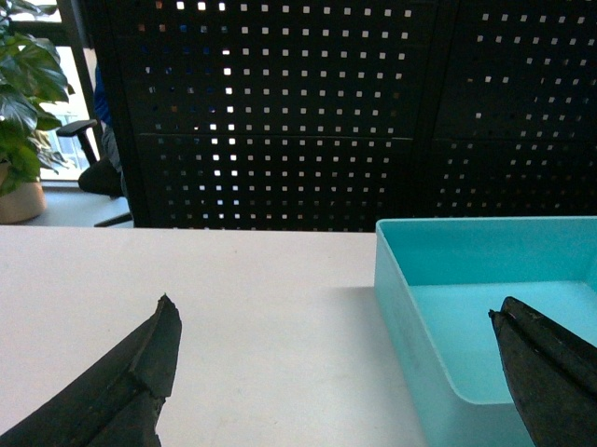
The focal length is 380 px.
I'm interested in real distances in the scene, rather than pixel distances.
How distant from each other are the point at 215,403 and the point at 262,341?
0.083 meters

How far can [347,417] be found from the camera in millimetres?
338

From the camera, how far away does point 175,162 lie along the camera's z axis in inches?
31.45

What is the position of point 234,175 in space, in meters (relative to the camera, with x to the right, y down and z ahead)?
(-0.159, -0.123, 0.821)

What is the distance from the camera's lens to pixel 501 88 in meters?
0.759

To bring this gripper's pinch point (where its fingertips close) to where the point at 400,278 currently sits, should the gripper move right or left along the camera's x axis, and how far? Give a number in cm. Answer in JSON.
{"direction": "right", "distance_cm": 7.7}

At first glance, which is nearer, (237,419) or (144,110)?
(237,419)

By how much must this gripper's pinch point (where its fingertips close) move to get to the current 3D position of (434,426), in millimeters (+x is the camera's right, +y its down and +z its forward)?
(91, 131, 196)

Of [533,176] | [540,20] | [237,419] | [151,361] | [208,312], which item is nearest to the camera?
[151,361]

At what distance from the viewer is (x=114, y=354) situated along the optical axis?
0.078m

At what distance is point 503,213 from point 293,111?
54.2cm

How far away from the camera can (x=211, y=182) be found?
826 mm

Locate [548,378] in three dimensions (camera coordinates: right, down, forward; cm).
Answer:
(5.1, 3.1, 7.9)

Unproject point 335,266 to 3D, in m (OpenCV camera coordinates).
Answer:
(0.038, 0.048, 0.526)

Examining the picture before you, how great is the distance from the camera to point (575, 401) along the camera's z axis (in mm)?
72

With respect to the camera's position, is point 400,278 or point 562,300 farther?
point 562,300

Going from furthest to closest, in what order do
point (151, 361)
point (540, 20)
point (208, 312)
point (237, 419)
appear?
point (540, 20) → point (208, 312) → point (237, 419) → point (151, 361)

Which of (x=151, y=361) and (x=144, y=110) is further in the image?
(x=144, y=110)

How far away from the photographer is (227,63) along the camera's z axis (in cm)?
70.5

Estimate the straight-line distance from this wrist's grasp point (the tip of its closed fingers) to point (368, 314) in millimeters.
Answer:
362

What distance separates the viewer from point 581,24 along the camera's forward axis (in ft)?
2.320

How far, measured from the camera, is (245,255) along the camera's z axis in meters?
0.544

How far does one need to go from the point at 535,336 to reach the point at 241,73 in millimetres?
731

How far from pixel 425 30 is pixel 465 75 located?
0.122 meters

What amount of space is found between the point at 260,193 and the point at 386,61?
1.220 feet

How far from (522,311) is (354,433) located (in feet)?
0.922

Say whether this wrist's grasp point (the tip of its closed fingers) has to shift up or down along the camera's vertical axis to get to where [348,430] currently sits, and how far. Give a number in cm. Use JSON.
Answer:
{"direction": "down", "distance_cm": 15.1}
